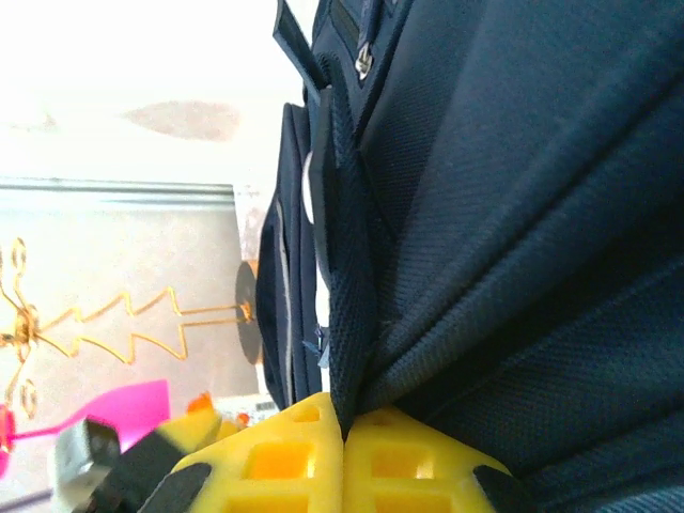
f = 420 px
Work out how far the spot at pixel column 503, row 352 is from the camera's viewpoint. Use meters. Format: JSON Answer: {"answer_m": 0.07}
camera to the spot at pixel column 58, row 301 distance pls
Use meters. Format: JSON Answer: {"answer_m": 0.65}
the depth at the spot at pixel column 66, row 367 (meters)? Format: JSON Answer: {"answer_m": 0.62}
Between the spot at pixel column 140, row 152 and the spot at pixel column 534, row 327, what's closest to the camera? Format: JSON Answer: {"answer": "spot at pixel column 534, row 327"}
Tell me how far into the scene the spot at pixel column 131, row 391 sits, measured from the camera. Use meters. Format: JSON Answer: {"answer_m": 0.50}
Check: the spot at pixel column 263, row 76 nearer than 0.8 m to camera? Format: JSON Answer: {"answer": true}
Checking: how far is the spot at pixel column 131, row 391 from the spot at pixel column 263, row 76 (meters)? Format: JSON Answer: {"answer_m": 0.42}
